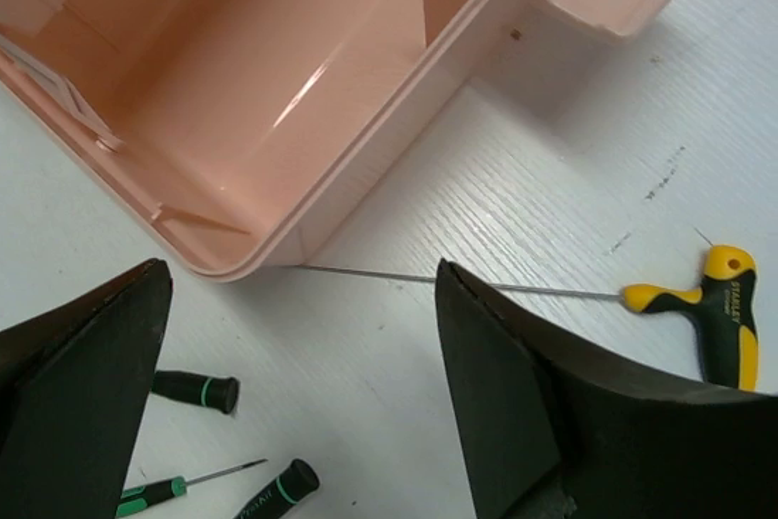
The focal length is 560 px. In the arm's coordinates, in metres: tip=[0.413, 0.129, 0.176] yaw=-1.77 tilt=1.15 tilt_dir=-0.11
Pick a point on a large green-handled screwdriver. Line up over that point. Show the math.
Large green-handled screwdriver: at (141, 498)
Spot straight below the gripper: (374, 314)
Gap right in the picture: about -0.129 m
Gap up in the picture: about -0.098 m
Picture right, in the arm's axes = (cos(yaw), sin(yaw)) = (cos(-1.77), sin(-1.77)) = (-0.198, -0.980)
Picture up, in the arm's axes = (-sin(yaw), cos(yaw)) = (0.980, -0.198)
Move = gap right * picture right + gap up * picture up = -0.129 * (-0.198, -0.980) + (-0.098) * (0.980, -0.198) = (-0.070, 0.146) m
New position = tip + move = (0.413, 0.129) + (-0.070, 0.146) = (0.343, 0.275) m
Distance to move = sqrt((-0.070)^2 + 0.146^2) = 0.162 m
Lined up to begin with (within 0.02 m)? 0.162 >= 0.02, so no
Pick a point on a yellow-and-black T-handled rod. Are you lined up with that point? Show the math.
Yellow-and-black T-handled rod: at (716, 307)
Spot straight below the gripper: (374, 314)
Gap right in the picture: about 0.160 m
Gap up in the picture: about 0.000 m
Picture right, in the arm's axes = (cos(yaw), sin(yaw)) = (cos(-1.77), sin(-1.77)) = (-0.198, -0.980)
Picture up, in the arm's axes = (-sin(yaw), cos(yaw)) = (0.980, -0.198)
Move = gap right * picture right + gap up * picture up = 0.160 * (-0.198, -0.980) + 0.000 * (0.980, -0.198) = (-0.032, -0.157) m
New position = tip + move = (0.413, 0.129) + (-0.032, -0.157) = (0.381, -0.028) m
Distance to move = sqrt((-0.032)^2 + (-0.157)^2) = 0.160 m
Lined up (within 0.02 m)? 0.160 >= 0.02, so no
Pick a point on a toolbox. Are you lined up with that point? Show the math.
Toolbox: at (234, 37)
Spot straight below the gripper: (374, 314)
Gap right in the picture: about -0.086 m
Gap up in the picture: about 0.173 m
Picture right, in the arm's axes = (cos(yaw), sin(yaw)) = (cos(-1.77), sin(-1.77)) = (-0.198, -0.980)
Picture up, in the arm's axes = (-sin(yaw), cos(yaw)) = (0.980, -0.198)
Move = gap right * picture right + gap up * picture up = -0.086 * (-0.198, -0.980) + 0.173 * (0.980, -0.198) = (0.187, 0.050) m
New position = tip + move = (0.413, 0.129) + (0.187, 0.050) = (0.600, 0.179) m
Distance to move = sqrt(0.187^2 + 0.050^2) = 0.194 m
Lined up (within 0.02 m)? 0.194 >= 0.02, so no
